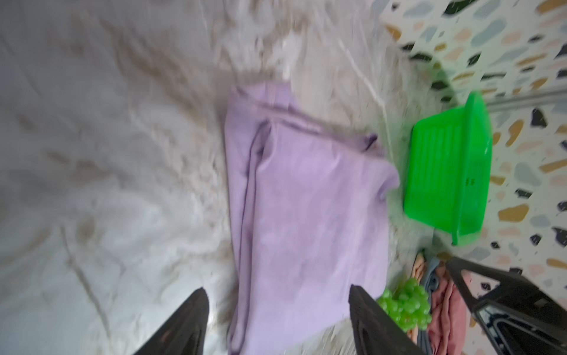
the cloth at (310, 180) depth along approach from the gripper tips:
11.2 centimeters
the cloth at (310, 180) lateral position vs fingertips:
right 3.2 centimeters
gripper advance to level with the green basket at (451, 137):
28.4 centimeters
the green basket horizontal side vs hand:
right
